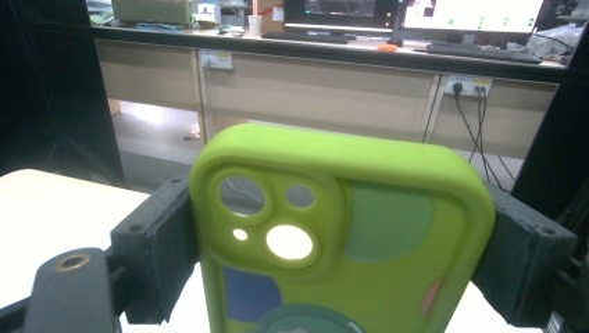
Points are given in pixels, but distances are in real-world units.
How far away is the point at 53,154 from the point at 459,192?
5.594 feet

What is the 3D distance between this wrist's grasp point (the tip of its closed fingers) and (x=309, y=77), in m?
1.436

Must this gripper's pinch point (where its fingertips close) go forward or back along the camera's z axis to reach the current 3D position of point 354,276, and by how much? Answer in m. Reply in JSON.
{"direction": "back", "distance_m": 0.030}

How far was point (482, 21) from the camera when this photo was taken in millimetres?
1469

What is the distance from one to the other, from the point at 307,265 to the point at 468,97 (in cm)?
147.3

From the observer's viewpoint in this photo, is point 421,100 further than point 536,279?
Yes

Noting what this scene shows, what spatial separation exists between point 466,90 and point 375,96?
381 millimetres

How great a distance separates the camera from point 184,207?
7.8 cm

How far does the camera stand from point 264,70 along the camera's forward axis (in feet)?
4.948

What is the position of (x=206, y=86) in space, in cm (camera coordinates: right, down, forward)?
(-47.8, -43.4, 163.1)

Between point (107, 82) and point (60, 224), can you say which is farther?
point (107, 82)

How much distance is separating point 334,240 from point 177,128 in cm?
244.6

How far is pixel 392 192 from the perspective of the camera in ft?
0.237

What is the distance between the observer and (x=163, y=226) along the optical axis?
6.9cm

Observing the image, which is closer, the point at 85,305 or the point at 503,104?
the point at 85,305

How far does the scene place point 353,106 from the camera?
1499 mm

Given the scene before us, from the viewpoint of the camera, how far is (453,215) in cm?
7.3

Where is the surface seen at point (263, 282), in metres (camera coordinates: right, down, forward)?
(-0.009, 0.034, 0.088)

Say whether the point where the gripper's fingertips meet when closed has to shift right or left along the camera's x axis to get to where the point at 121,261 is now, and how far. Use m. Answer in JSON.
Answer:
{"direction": "left", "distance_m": 0.047}

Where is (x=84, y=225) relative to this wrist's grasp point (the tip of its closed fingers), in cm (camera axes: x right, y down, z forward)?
(-28.4, 7.0, 27.9)

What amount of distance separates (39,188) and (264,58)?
1.171 m

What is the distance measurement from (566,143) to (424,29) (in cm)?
87.2

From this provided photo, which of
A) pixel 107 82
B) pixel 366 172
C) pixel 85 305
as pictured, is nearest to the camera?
pixel 85 305

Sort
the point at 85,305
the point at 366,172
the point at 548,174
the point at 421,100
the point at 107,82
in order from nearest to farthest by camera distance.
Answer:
the point at 85,305 → the point at 366,172 → the point at 548,174 → the point at 421,100 → the point at 107,82

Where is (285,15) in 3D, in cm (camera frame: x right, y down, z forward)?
(-5.1, -83.6, 166.6)

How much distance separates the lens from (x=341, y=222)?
0.247 ft

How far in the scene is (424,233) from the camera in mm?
75
